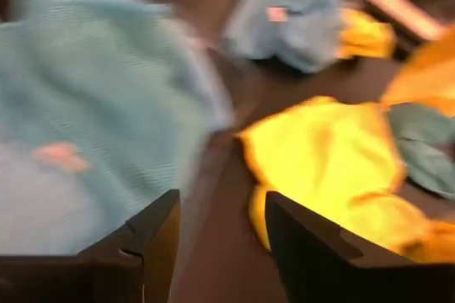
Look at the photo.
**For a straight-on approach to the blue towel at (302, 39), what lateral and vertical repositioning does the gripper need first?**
right: 12.5 cm / up: 7.1 cm

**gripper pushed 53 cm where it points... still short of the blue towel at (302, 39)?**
no

